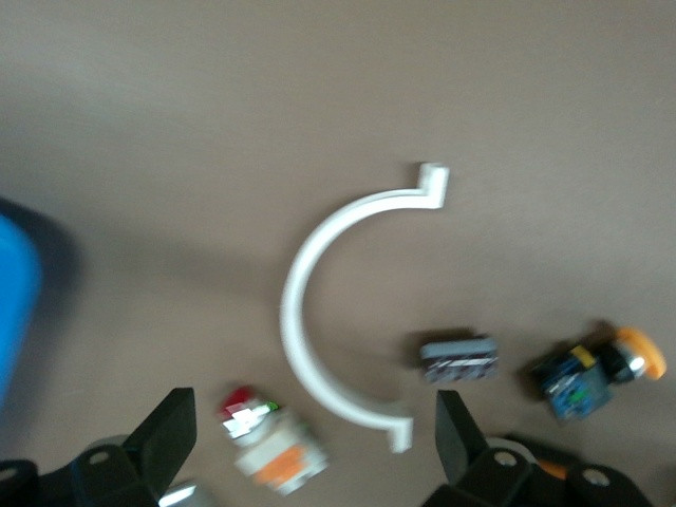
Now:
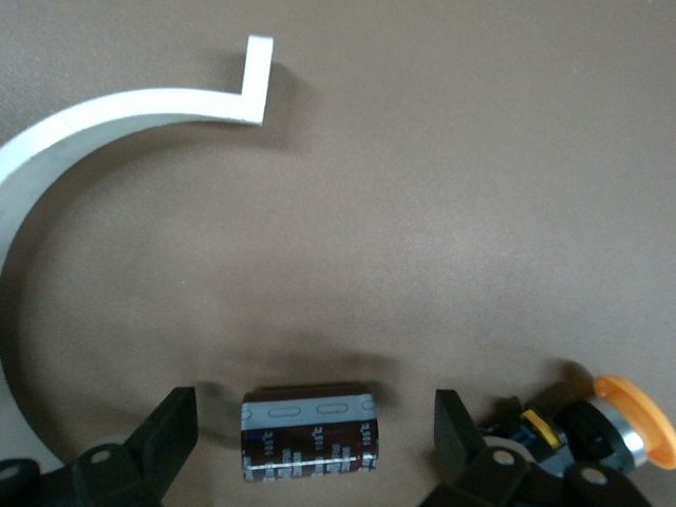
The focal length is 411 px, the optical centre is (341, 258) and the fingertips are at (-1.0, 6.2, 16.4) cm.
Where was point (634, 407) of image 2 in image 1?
[638, 345]
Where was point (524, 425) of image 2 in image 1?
[571, 357]
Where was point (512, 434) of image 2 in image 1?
[564, 361]
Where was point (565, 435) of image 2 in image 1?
[599, 357]
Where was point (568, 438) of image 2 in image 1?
[600, 359]
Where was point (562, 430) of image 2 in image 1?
[597, 355]
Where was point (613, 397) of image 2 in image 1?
[626, 340]
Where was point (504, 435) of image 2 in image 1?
[559, 363]
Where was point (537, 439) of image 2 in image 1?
[578, 364]
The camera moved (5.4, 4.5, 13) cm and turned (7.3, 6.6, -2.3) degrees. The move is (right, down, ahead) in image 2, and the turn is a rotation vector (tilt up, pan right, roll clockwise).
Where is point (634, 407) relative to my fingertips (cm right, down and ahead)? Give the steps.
In image 1: (638, 345)
Lens distortion: small
Corrected for the turn = (638, 345) rotated by (-7.3, -6.6, 2.3) degrees = (576, 404)
Parallax in x = 576 − 634 = -58 px
Pixels from centre = 576 − 341 = 235 px
Depth = (focal length × move right − pixels from centre × move ahead) / parallax = (411 × 5.4 − 235 × 13) / (-58) = (2219.4 − 3055) / (-58) = -835.6 / (-58) = 14.4 cm
Right of the camera ≈ 10.4 cm
Down from the camera ≈ 5.3 cm
From the fingertips = (right, down, depth) − fingertips = (10.4, 5.3, 14.4) − (-1.0, 6.2, 16.4) = (11.4, -0.9, -2.0) cm
Is that point where the fingertips would close? no
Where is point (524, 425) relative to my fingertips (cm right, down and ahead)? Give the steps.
In image 1: (571, 357)
Lens distortion: small, but there's too little parallax to triangulate reliably
Depth ≈ 16.1 cm
Right of the camera = (x − centre x) × depth / focal length = (524 − 341) × 16.1 / 411 = 7.2 cm
Down from the camera = (y − centre y) × depth / focal length = (425 − 258) × 16.1 / 411 = 6.5 cm
From the fingertips = (right, down, depth) − fingertips = (7.2, 6.5, 16.1) − (-1.0, 6.2, 16.4) = (8.2, 0.3, -0.3) cm
Is that point where the fingertips would close? no
